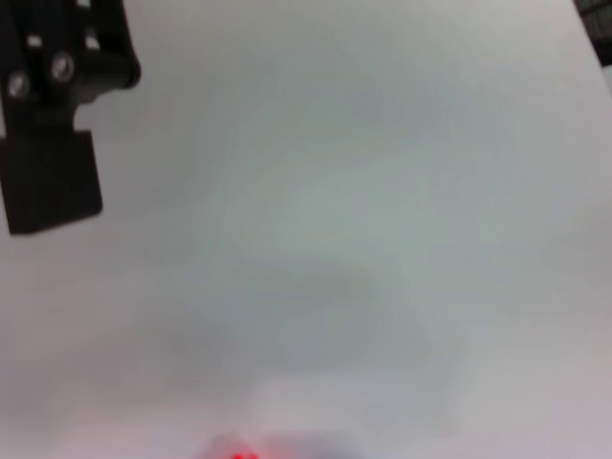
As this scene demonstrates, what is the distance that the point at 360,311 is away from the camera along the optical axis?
9.38 inches

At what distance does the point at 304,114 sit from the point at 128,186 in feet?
0.267

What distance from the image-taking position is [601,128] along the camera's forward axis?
0.249 metres

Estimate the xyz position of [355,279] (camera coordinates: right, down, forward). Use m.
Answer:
(0.023, 0.019, 0.240)

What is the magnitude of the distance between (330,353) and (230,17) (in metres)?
0.153

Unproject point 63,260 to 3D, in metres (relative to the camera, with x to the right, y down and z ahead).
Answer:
(-0.098, 0.011, 0.244)

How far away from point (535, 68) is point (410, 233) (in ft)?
0.299

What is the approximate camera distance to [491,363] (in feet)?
0.767

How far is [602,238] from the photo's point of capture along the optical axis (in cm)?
24.1

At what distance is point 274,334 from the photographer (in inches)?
9.35

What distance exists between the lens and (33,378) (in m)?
0.236

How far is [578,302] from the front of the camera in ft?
0.778

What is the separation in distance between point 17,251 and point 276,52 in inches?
5.48

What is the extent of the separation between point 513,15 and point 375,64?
0.213 ft

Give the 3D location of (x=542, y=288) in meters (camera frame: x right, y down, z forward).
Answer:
(0.098, 0.022, 0.238)

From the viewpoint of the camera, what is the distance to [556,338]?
235 millimetres

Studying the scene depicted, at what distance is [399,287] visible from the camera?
0.239 m

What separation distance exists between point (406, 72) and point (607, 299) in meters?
0.125
